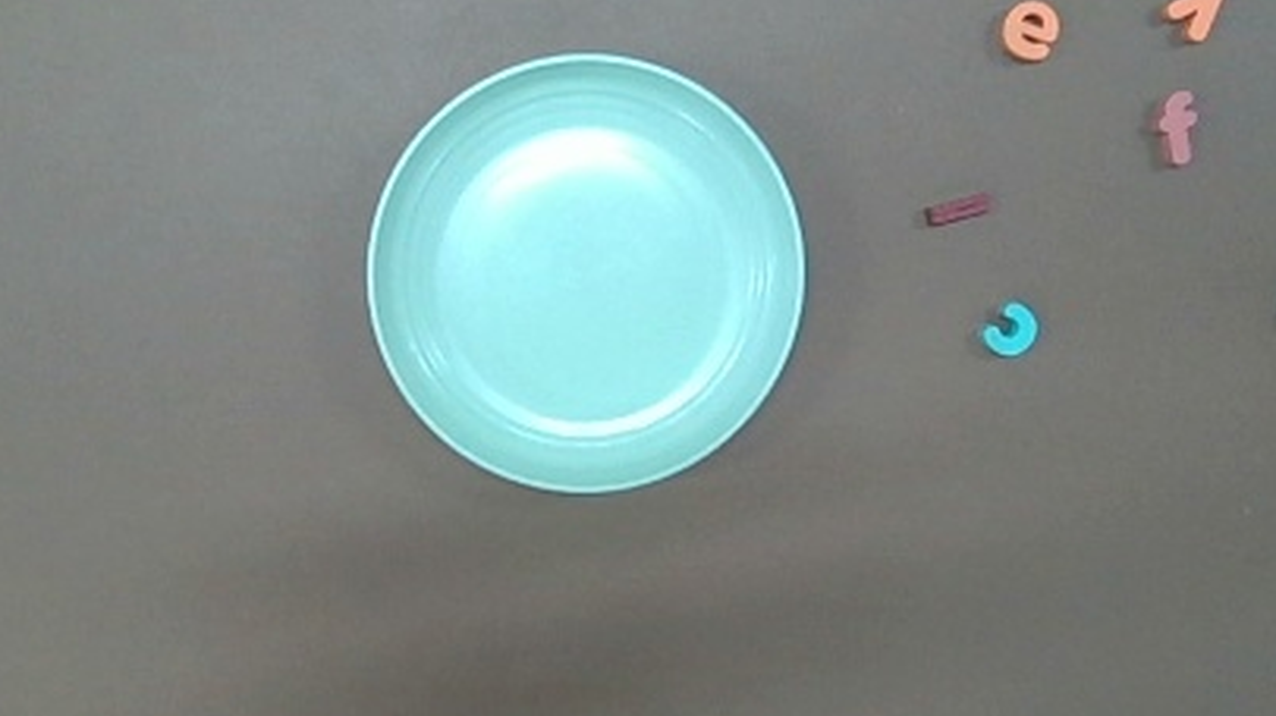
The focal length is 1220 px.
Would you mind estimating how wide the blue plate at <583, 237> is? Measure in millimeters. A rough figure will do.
196 mm
